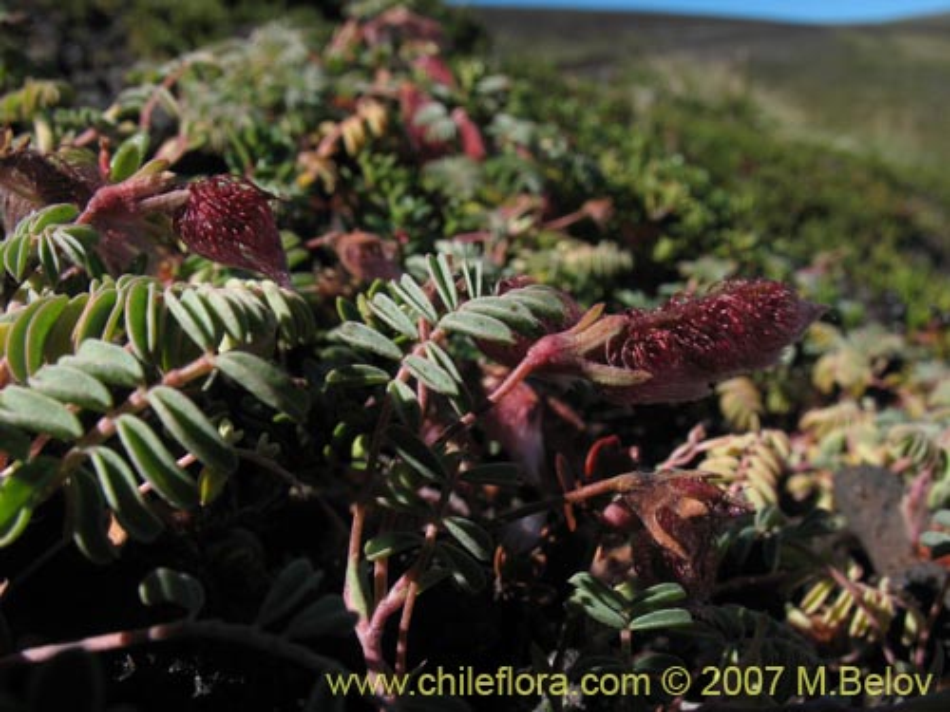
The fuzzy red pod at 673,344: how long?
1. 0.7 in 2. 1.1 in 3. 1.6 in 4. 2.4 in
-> 2. 1.1 in
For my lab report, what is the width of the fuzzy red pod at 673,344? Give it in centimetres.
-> 0.8 cm.
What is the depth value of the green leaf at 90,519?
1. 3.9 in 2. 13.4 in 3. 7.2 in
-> 1. 3.9 in
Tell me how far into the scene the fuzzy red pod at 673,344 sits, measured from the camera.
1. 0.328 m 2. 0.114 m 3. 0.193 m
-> 2. 0.114 m
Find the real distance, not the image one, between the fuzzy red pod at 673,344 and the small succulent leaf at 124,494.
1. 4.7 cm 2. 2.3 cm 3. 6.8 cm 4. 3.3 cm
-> 1. 4.7 cm
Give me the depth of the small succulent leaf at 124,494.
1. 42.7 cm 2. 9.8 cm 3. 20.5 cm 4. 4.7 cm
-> 2. 9.8 cm
